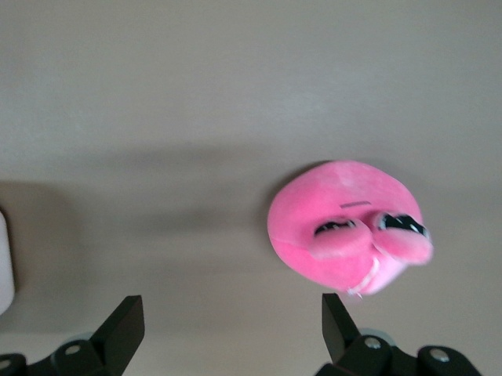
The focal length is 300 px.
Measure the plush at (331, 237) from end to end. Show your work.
Physical size ≈ 17.4 cm
Edge pixels: (287, 264), (409, 192)
Size in pixels = √((409 - 287)² + (264 - 192)²) = 142 px
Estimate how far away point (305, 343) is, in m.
0.501
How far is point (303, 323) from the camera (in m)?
0.493
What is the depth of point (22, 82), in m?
0.427
